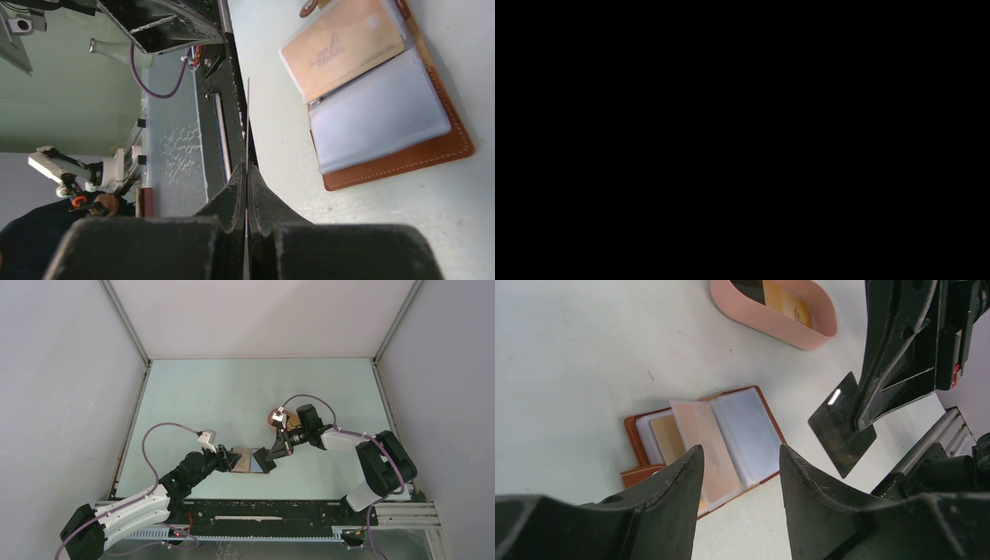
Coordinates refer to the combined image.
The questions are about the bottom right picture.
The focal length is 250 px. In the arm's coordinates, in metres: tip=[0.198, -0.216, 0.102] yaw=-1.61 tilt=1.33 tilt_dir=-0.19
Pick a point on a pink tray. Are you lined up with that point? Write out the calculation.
Pink tray: at (769, 321)
Where the gripper would land if it went straight down: (686, 477)
Error right in the image ~ 0.078 m
Error up in the image ~ 0.192 m
Image right, in the arm's axes = (cos(yaw), sin(yaw)) = (cos(-1.61), sin(-1.61)) = (-0.039, -0.999)
Image up, in the arm's axes = (-sin(yaw), cos(yaw)) = (0.999, -0.039)
Move = error right * image right + error up * image up = 0.078 * (-0.039, -0.999) + 0.192 * (0.999, -0.039) = (0.189, -0.085) m
Target = tip + move = (0.198, -0.216) + (0.189, -0.085) = (0.387, -0.301) m
Distance to move = sqrt(0.189**2 + (-0.085)**2) = 0.207 m
Lined up (within 0.02 m)? 0.207 >= 0.02, so no
